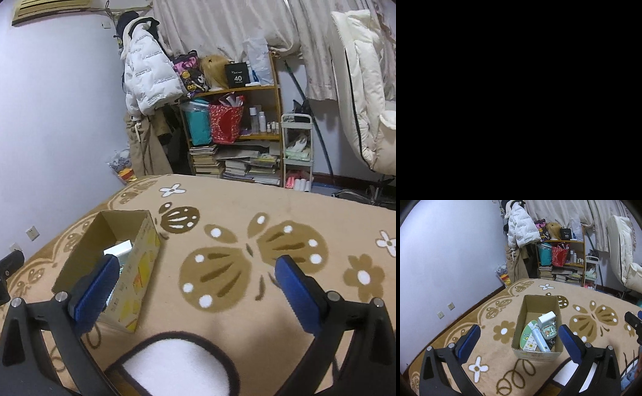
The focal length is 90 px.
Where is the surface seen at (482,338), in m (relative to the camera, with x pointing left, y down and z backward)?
(0.169, 0.182, -0.372)

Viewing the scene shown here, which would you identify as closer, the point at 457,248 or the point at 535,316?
the point at 535,316

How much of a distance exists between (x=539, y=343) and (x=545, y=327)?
60 mm

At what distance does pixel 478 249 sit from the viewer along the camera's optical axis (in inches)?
43.14

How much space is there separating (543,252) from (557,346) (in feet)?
3.73

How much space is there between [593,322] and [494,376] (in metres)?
0.47

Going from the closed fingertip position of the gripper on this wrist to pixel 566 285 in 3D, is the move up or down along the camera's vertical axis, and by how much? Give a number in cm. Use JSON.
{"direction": "up", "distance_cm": 13.5}

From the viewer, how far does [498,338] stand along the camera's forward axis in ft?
1.20

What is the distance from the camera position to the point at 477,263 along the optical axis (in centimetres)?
114.9

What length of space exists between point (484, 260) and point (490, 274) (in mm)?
237

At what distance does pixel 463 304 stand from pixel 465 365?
1.06 meters

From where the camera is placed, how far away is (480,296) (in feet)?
4.32

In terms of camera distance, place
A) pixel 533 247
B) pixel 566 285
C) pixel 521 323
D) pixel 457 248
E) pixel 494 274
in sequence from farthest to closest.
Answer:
pixel 494 274
pixel 533 247
pixel 457 248
pixel 566 285
pixel 521 323

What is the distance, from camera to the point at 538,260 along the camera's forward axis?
125.0 cm

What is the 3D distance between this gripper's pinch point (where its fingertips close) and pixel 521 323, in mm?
227

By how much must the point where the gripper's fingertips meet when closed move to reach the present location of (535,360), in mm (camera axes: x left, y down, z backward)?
(-53, 178, -136)

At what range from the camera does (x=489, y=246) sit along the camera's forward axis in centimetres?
120.5

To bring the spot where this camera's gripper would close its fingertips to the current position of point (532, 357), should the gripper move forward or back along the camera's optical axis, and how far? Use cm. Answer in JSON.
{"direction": "forward", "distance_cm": 11.7}

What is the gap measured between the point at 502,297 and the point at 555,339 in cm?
46.3

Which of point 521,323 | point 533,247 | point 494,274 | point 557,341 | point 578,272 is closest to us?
point 557,341

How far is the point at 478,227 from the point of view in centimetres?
95.2

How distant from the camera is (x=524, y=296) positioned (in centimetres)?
39.7

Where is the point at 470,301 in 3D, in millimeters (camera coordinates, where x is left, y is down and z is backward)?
(709, 37, -1209)

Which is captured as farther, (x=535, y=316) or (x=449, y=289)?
(x=449, y=289)

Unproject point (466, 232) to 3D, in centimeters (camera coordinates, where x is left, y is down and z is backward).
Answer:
(71.4, -89.5, -85.9)

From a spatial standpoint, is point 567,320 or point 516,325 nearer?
point 516,325

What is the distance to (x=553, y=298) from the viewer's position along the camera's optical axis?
0.38 metres
